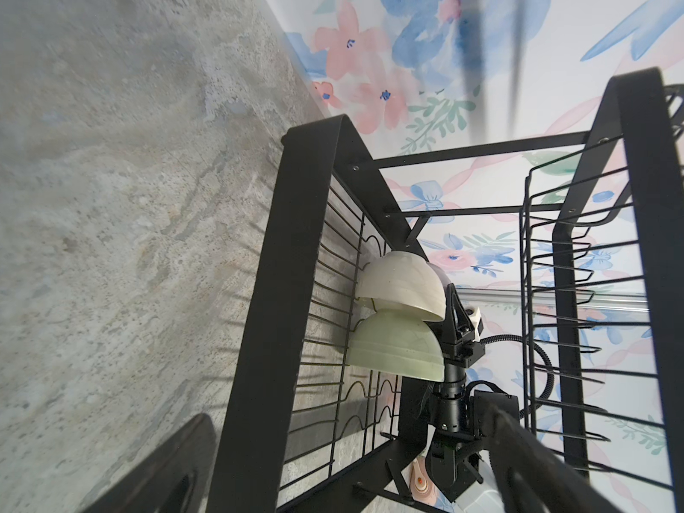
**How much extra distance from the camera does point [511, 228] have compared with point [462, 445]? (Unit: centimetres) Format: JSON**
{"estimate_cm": 16.1}

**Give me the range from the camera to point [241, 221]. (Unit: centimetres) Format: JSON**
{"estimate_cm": 21.7}

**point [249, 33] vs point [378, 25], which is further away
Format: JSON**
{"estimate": "point [378, 25]"}

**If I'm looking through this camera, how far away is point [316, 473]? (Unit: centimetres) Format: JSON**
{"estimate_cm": 30.6}

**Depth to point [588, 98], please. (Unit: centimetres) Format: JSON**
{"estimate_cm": 29.7}

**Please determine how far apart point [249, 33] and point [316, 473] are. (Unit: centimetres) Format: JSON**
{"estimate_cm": 38.8}

